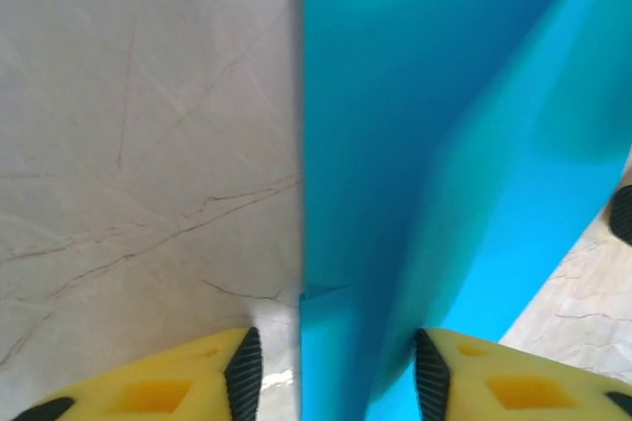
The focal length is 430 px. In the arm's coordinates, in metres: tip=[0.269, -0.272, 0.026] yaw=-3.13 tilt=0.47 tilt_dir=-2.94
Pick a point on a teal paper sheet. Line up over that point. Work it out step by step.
Teal paper sheet: pixel (475, 48)
Where the gripper would land: (324, 332)
Offset right in the picture: about 0.034 m
Offset up in the picture: about 0.061 m
Picture right, in the arm's axes = (cos(yaw), sin(yaw)) = (cos(-3.13), sin(-3.13)) = (-1.000, -0.012)
Picture up, in the arm's axes = (-sin(yaw), cos(yaw)) = (0.012, -1.000)
Move = offset right * picture right + offset up * picture up = 0.034 * (-1.000, -0.012) + 0.061 * (0.012, -1.000) = (-0.033, -0.061) m
New position = tip + move = (0.269, -0.272) + (-0.033, -0.061) = (0.236, -0.333) m
Length of the move = sqrt((-0.033)^2 + (-0.061)^2) = 0.069 m
Lined up already (within 0.02 m)? 0.069 >= 0.02, so no
